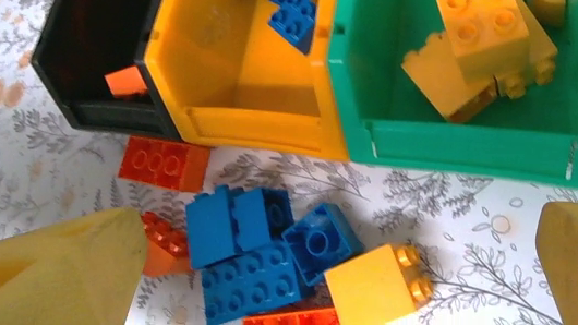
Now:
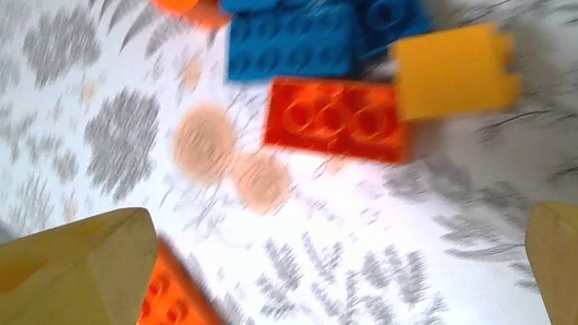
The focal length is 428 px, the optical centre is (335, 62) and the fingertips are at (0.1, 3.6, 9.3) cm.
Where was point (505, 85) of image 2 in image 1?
[421, 285]
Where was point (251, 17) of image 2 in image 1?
[216, 267]
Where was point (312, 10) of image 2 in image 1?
[261, 252]
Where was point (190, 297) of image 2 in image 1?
out of view
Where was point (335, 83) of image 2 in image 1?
[291, 314]
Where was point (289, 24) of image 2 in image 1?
[246, 267]
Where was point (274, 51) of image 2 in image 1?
[239, 294]
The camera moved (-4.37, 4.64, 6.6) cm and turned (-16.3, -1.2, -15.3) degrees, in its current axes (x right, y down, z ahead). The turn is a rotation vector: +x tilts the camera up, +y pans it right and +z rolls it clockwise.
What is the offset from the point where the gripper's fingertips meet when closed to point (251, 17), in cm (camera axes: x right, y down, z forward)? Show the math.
In image 1: (216, 267)
Lens distortion: small
With the camera's turn undone = (216, 267) rotated by (16.3, 1.2, 15.3) degrees = (204, 99)
Disparity in y = 99 - 17 = 82 px
Pixels from centre = 99 - 62 = 37 px
Depth = (focal length × move down - pixels from centre × move ahead) / disparity = (428 × 4.64 - 37 × 6.6) / 82 = (1985.92 - 244.2) / 82 = 1741.72 / 82 = 21.2 cm
Right of the camera = (x - centre x) × depth / focal length = (251 - 335) × 21.2 / 428 = -4.2 cm
Down from the camera = (y - centre y) × depth / focal length = (17 - 62) × 21.2 / 428 = -2.2 cm
From the fingertips = (right, down, depth) - fingertips = (-4.2, -2.2, 21.2) - (0.1, 3.6, 9.3) = (-4.3, -5.8, 11.9) cm
If I closed now, would that point be between the fingertips? no
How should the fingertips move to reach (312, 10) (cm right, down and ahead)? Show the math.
In image 1: (261, 252)
Lens distortion: small
With the camera's turn undone = (261, 252) rotated by (16.3, 1.2, 15.3) degrees = (247, 98)
Disparity in y = 98 - 10 = 88 px
Pixels from centre = 98 - 62 = 36 px
Depth = (focal length × move down - pixels from centre × move ahead) / disparity = (428 × 4.64 - 36 × 6.6) / 88 = (1985.92 - 237.6) / 88 = 1748.32 / 88 = 19.9 cm
Right of the camera = (x - centre x) × depth / focal length = (312 - 335) × 19.9 / 428 = -1.1 cm
Down from the camera = (y - centre y) × depth / focal length = (10 - 62) × 19.9 / 428 = -2.4 cm
From the fingertips = (right, down, depth) - fingertips = (-1.1, -2.4, 19.9) - (0.1, 3.6, 9.3) = (-1.2, -6.0, 10.6) cm
If I closed now, would that point be between the fingertips? no
